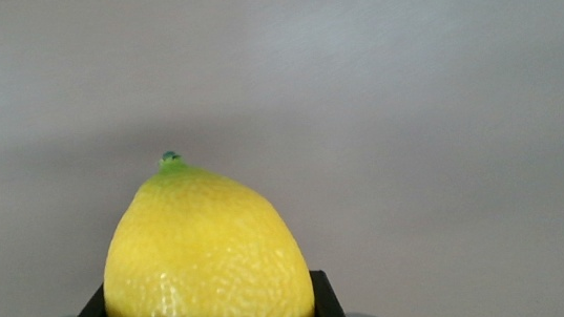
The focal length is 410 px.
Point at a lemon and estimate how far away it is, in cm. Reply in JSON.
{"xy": [211, 304], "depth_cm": 10.5}
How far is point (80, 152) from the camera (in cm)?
29.4
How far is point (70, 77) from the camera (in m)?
0.288
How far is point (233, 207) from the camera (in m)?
0.125
